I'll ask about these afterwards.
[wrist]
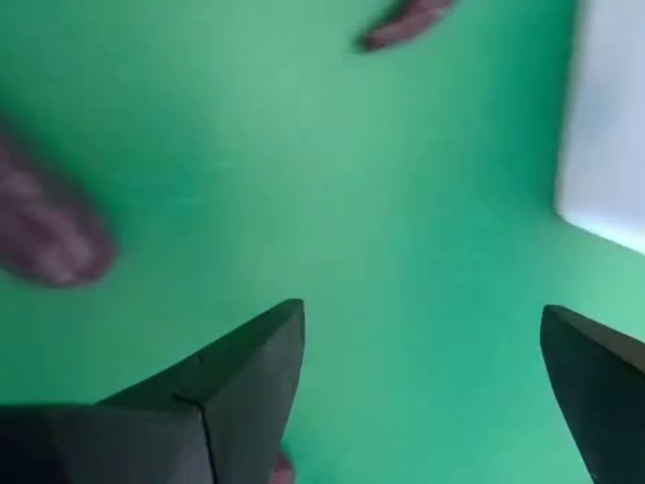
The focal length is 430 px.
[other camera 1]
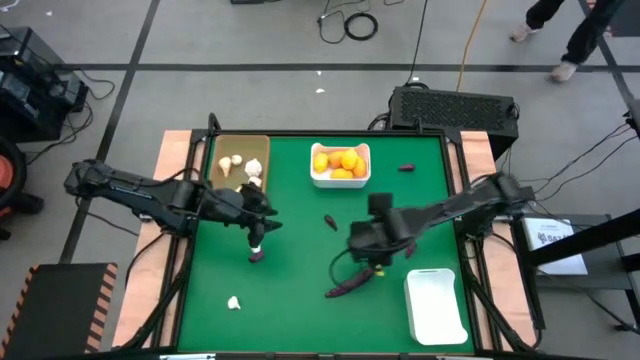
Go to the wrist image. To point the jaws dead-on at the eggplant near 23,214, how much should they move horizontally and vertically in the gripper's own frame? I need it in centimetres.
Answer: Left 14.5 cm, then up 1.1 cm.
